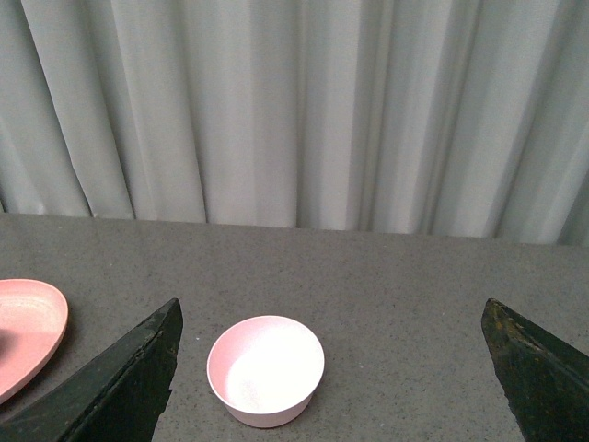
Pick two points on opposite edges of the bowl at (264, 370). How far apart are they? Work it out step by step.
Physical span ≈ 12.3 cm
Edges: (228, 329), (306, 407)
Apparent span = √((306 − 228)² + (407 − 329)²) = 110 px
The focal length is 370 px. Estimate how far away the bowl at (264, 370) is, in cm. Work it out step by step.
Distance from the camera = focal length × physical span / apparent span = 370 × 12.3 / 110 = 41.4 cm
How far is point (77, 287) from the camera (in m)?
0.55
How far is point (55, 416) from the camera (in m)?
0.06
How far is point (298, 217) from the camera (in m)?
0.73
